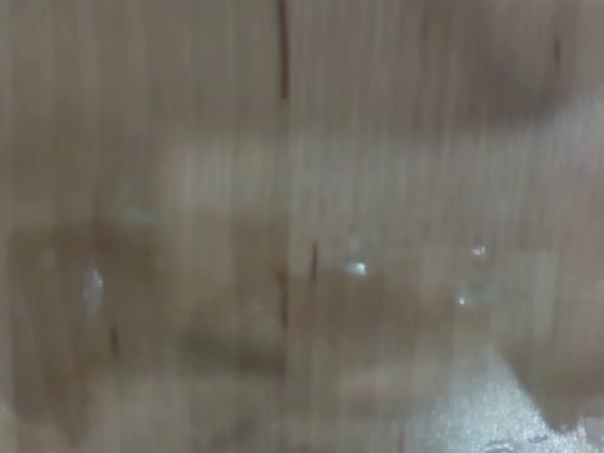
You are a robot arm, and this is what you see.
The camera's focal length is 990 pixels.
Operator: How far is point (434, 10) from where the picture was taken?
Robot: ~0.149 metres.
Operator: Determine whether point (159, 171) is positioned at a distance of less than 0.07 metres from the camera. Write 1 for yes and 0 for no.
Robot: 0
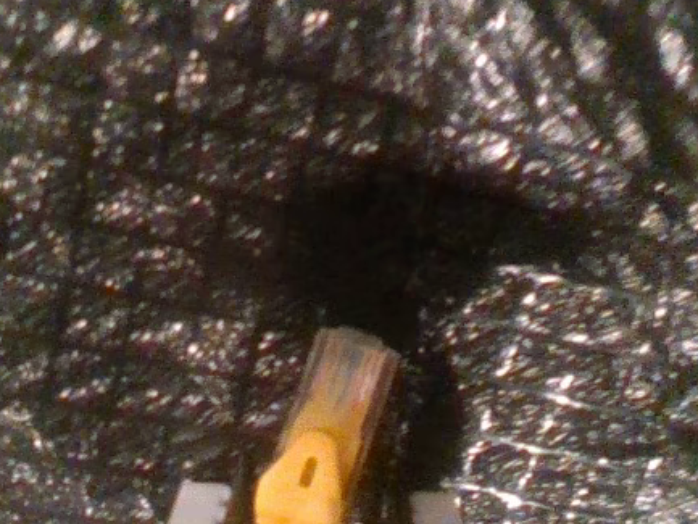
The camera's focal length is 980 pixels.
Operator: How far is point (282, 349) from where the picture was taken?
Robot: ~0.135 metres.
Operator: Determine whether point (666, 212) is positioned at a distance of less than 0.3 metres from the camera. Write 1 for yes and 0 for no.
Robot: 1
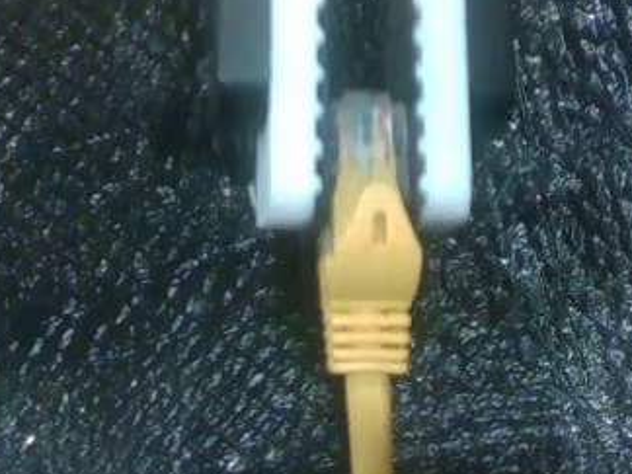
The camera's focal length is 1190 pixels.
Operator: How far is point (137, 469) from where the picture was taken?
Robot: ~0.406 metres.
Operator: Determine whether point (12, 215) is positioned at a distance of less than 1.1 metres from the camera. Write 1 for yes and 0 for no.
Robot: 1
